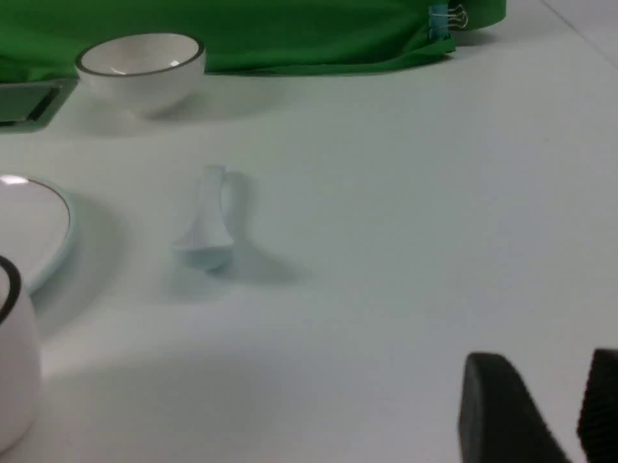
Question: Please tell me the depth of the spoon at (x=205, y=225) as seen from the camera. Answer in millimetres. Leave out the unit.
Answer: 405

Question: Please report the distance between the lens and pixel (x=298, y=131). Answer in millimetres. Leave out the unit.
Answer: 519

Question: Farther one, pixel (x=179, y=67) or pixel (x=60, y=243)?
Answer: pixel (x=179, y=67)

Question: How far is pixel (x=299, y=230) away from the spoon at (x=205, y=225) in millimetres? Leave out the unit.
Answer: 65

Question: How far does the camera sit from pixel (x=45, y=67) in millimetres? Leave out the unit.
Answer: 633

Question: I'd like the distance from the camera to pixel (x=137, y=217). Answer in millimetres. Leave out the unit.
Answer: 422

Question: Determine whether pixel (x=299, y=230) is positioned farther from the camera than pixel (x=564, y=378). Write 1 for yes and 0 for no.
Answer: 1

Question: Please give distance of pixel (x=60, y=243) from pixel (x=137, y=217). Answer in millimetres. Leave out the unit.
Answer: 62

